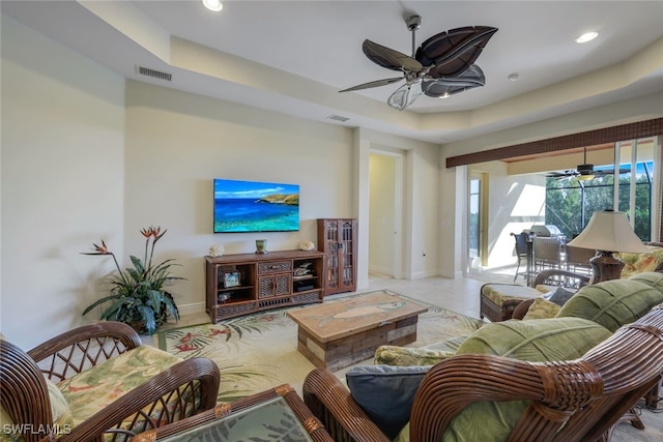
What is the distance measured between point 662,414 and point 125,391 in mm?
3104

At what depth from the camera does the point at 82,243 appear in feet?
8.59

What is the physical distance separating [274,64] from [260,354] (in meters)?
3.17

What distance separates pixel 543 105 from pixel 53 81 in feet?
17.9

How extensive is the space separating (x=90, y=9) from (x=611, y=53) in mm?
4874

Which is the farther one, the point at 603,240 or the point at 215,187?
the point at 215,187

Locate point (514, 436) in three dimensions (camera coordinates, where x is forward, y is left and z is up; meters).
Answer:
(0.58, -0.39, -0.46)

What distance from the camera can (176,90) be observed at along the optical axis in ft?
10.7

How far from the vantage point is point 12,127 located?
2.14 metres

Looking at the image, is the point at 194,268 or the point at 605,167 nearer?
the point at 194,268

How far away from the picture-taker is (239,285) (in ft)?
11.2

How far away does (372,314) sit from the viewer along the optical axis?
239cm

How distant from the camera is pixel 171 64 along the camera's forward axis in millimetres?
2732

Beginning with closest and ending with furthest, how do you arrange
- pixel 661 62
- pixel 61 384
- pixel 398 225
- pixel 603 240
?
pixel 61 384, pixel 603 240, pixel 661 62, pixel 398 225

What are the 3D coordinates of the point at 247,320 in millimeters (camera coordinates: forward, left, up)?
(3184, 993, -1169)

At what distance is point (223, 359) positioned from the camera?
2.34 meters

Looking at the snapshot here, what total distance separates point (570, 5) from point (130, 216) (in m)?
4.65

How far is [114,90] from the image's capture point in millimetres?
2859

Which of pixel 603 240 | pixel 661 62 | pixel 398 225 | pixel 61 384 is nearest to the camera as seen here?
pixel 61 384

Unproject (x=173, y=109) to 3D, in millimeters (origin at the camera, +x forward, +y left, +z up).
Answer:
(3254, 1898, 1344)

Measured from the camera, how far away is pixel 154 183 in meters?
3.17

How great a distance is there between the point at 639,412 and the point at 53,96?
16.3ft

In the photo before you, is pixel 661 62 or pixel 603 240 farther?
pixel 661 62
